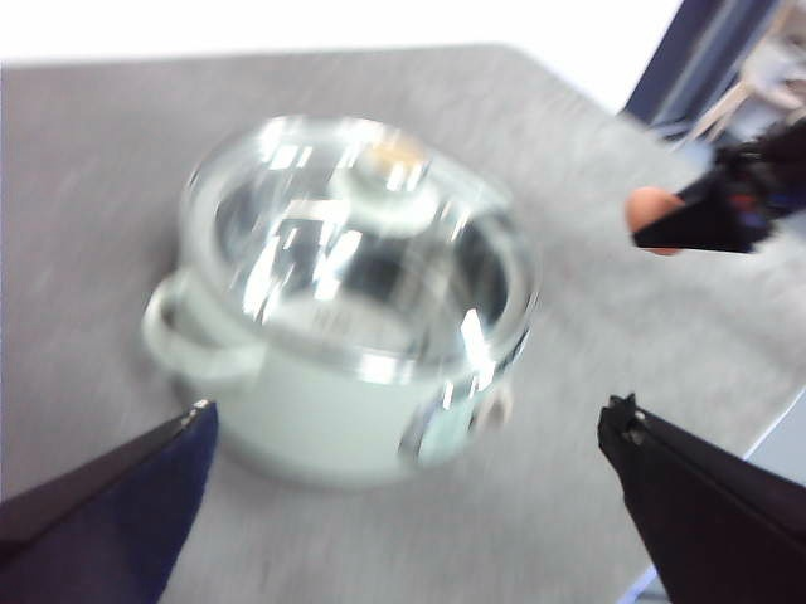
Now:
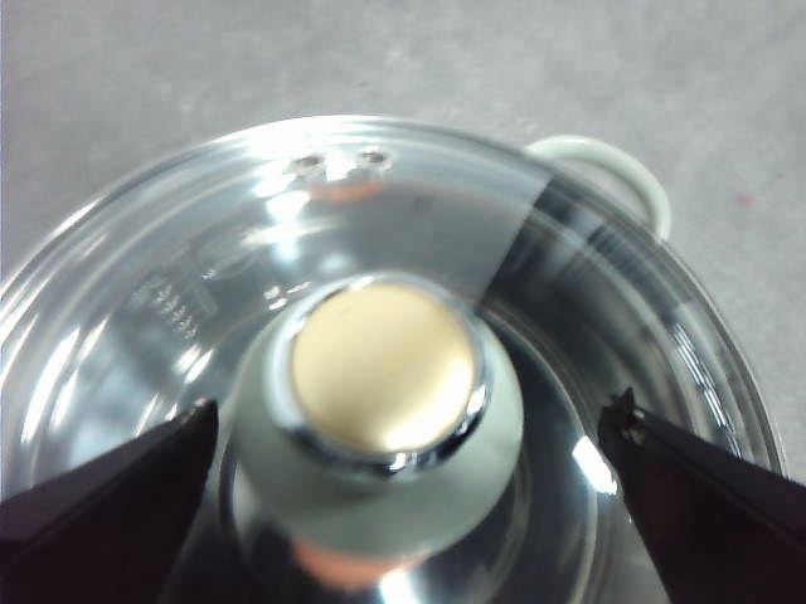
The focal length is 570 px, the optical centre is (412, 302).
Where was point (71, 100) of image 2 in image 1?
[169, 134]
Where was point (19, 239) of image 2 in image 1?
[126, 191]
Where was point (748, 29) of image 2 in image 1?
[582, 195]
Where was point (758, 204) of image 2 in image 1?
[577, 273]
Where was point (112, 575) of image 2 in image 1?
on the gripper
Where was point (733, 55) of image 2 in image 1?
[571, 205]
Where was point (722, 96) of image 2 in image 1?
[562, 221]
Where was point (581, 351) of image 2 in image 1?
[466, 266]
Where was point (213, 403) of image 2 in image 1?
on the gripper
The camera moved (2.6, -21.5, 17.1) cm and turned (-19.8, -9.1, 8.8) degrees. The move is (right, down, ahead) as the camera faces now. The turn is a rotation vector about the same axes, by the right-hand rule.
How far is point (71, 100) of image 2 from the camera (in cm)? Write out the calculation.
Same point in image 1: (169, 134)
Lens distortion: small
Without the rotation = (169, 134) rotated by (19.8, 9.1, -8.8) degrees = (199, -55)
Shift in y = -55 - 100 = -155 px
Pixels from centre = -55 - 302 = -357 px
Depth = (focal length * move down - pixels from centre * move ahead) / shift = (570 * (-21.5) - (-357) * 17.1) / (-155) = (-12255 - (-6104.7)) / (-155) = -6150.3 / (-155) = 39.7 cm
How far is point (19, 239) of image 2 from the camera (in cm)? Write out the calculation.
Same point in image 1: (126, 191)
Lens distortion: small
Without the rotation = (126, 191) rotated by (19.8, 9.1, -8.8) degrees = (176, 23)
Shift in y = 23 - 239 = -216 px
Pixels from centre = 23 - 302 = -279 px
Depth = (focal length * move down - pixels from centre * move ahead) / shift = (570 * (-21.5) - (-279) * 17.1) / (-216) = (-12255 - (-4770.9)) / (-216) = -7484.1 / (-216) = 34.6 cm
